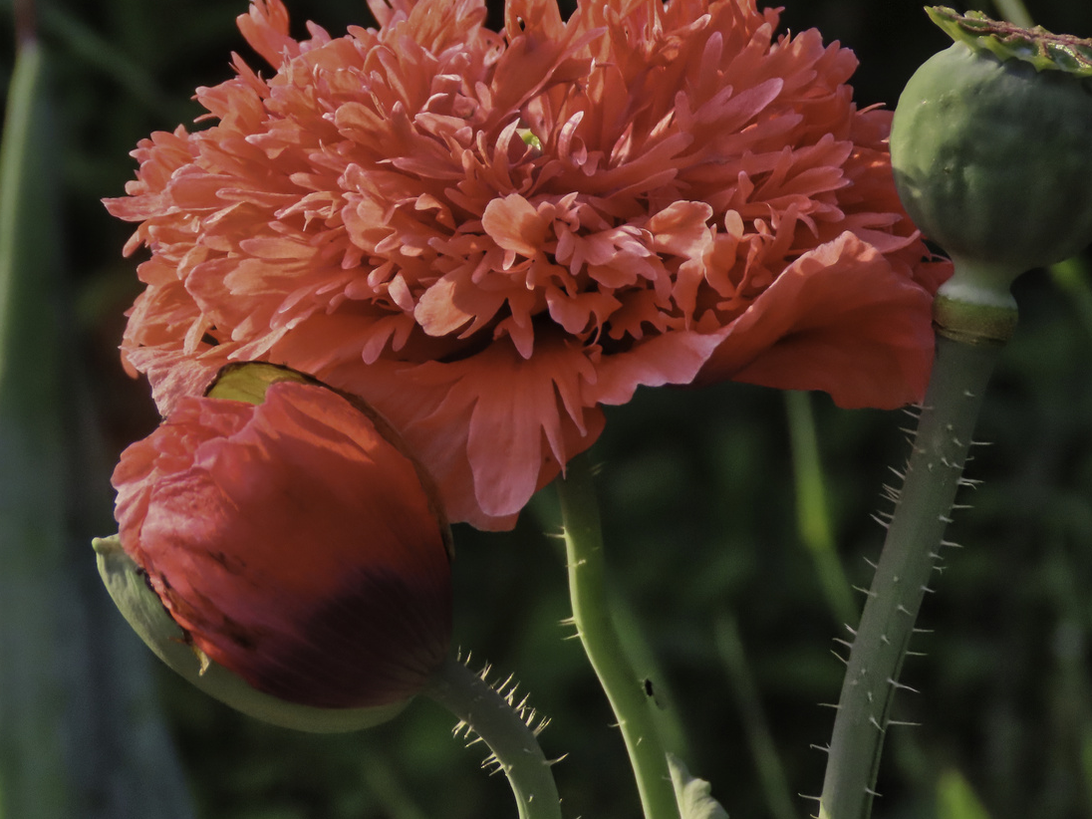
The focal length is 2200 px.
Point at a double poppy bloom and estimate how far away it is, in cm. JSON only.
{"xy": [501, 250], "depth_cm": 24.9}
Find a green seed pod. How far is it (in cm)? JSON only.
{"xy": [1010, 148], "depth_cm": 23.4}
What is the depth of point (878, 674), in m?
0.243
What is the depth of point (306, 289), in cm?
24.8
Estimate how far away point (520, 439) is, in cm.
23.9
